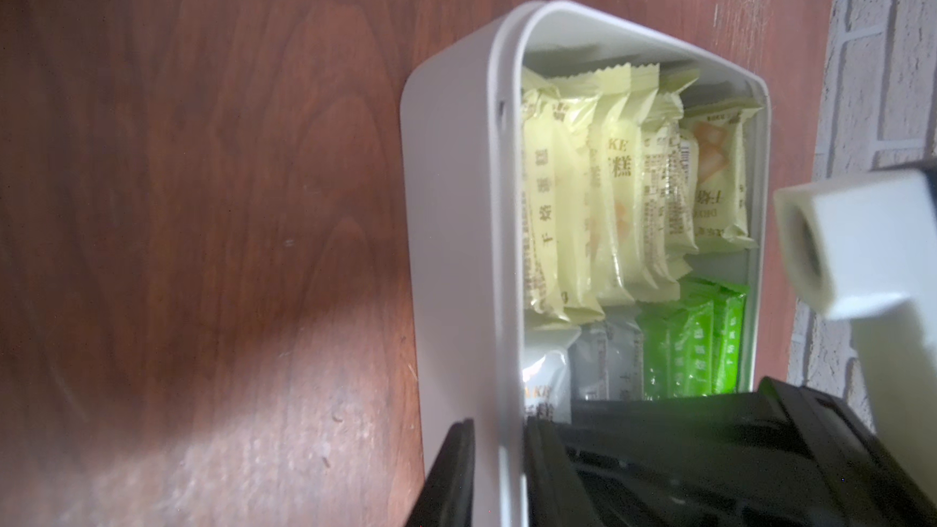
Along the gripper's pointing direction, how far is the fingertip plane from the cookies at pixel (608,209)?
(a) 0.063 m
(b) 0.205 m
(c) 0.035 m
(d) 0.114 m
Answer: (a) 0.063 m
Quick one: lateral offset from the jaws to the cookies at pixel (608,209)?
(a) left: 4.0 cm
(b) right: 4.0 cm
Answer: (b) right: 4.0 cm
